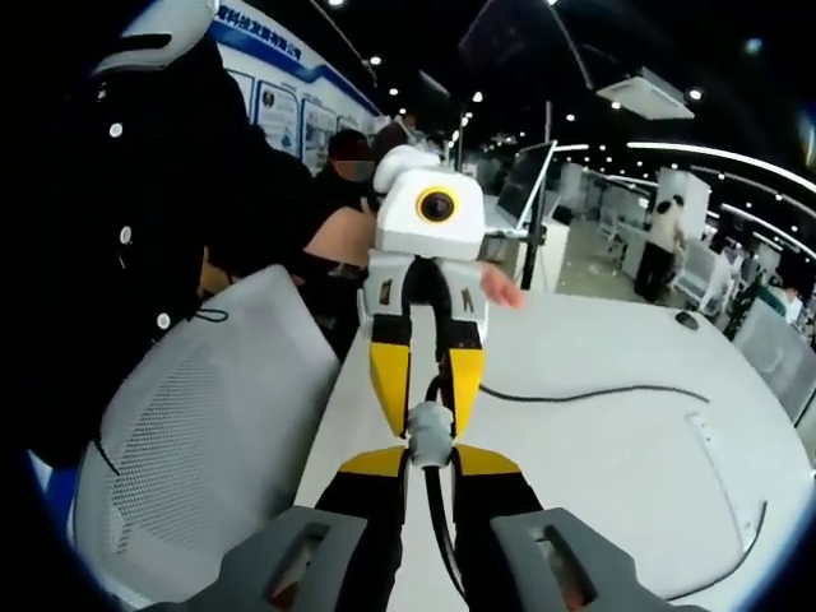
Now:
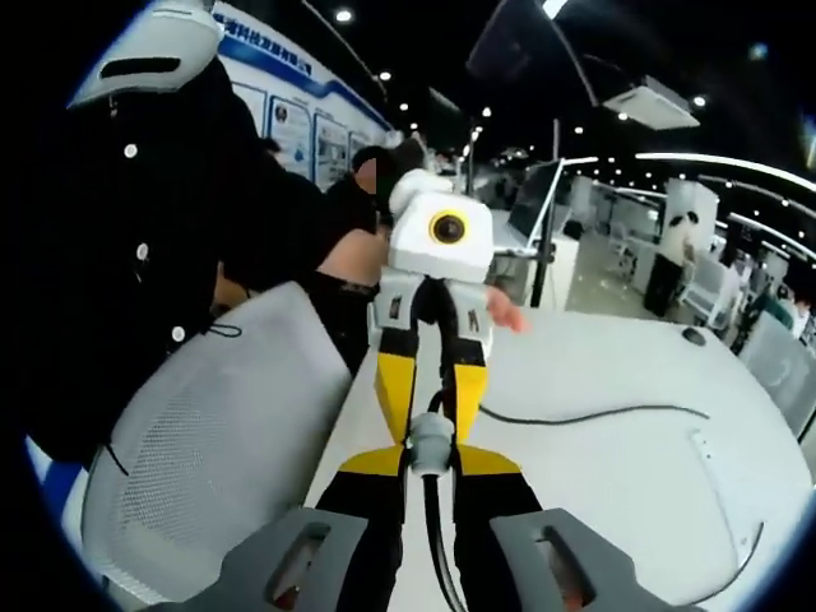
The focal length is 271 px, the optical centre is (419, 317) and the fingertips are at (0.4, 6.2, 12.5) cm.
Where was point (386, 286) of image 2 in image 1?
[375, 269]
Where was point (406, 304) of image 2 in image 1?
[396, 287]
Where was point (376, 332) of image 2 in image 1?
[367, 320]
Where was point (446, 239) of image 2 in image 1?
[435, 217]
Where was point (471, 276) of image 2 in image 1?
[462, 253]
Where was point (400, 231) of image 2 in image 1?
[387, 210]
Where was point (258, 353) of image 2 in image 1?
[244, 339]
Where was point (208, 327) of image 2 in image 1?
[194, 312]
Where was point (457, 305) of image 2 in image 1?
[449, 285]
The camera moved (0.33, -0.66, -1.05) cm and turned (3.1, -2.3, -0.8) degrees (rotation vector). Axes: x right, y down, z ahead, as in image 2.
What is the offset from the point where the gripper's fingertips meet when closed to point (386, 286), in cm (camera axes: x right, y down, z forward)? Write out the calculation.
Match in image 1: (375, 269)
Lens distortion: small
Corrected for the turn = (375, 269) rotated by (-3.1, 2.3, 0.8) degrees = (387, 284)
Disparity in y = 284 - 286 = -2 px, too small to triangulate
Estimated depth ≈ 19.2 cm
Right of the camera = (x - centre x) × depth / focal length = (386 - 419) × 19.2 / 271 = -2.3 cm
Down from the camera = (y - centre y) × depth / focal length = (286 - 317) × 19.2 / 271 = -2.2 cm
From the fingertips = (right, down, depth) - fingertips = (-2.3, -2.2, 19.2) - (0.4, 6.2, 12.5) = (-2.7, -8.4, 6.7) cm
Would the fingertips close on that exact spot? no
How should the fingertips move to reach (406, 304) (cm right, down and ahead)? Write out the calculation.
Match in image 1: (396, 287)
Lens distortion: small
Corrected for the turn = (396, 287) rotated by (-3.1, 2.3, 0.8) degrees = (407, 302)
Disparity in y = 302 - 304 = -2 px, too small to triangulate
Estimated depth ≈ 18.4 cm
Right of the camera = (x - centre x) × depth / focal length = (406 - 419) × 18.4 / 271 = -0.9 cm
Down from the camera = (y - centre y) × depth / focal length = (304 - 317) × 18.4 / 271 = -0.9 cm
From the fingertips = (right, down, depth) - fingertips = (-0.9, -0.9, 18.4) - (0.4, 6.2, 12.5) = (-1.3, -7.1, 5.9) cm
Would the fingertips close on that exact spot? no
